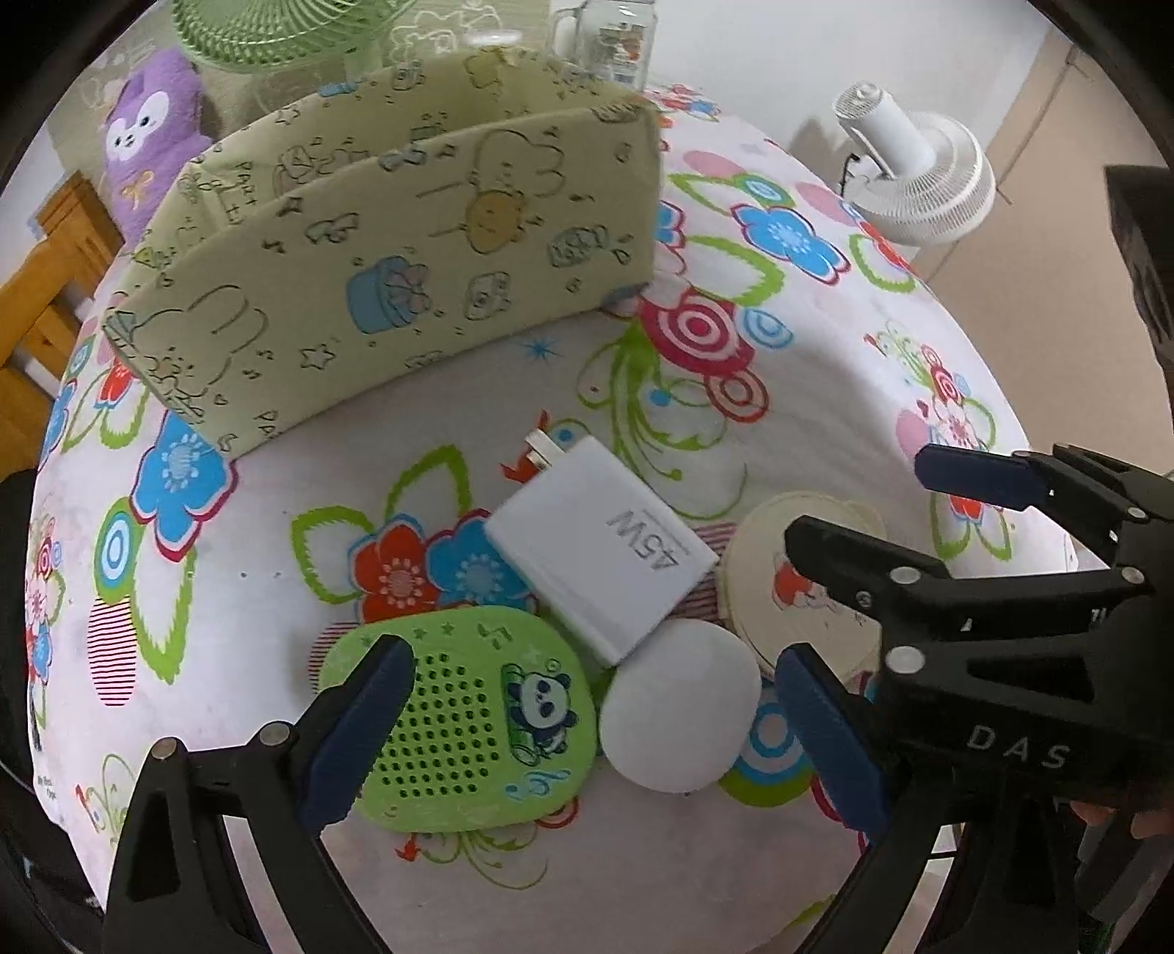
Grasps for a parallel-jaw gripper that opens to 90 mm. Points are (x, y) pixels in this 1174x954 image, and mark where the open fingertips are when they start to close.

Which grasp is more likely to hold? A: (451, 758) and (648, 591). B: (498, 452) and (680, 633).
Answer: B

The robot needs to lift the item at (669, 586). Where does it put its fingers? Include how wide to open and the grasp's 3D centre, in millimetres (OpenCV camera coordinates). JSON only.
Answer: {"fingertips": [[503, 613], [650, 479]], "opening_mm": 68, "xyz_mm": [-4, 10, 147]}

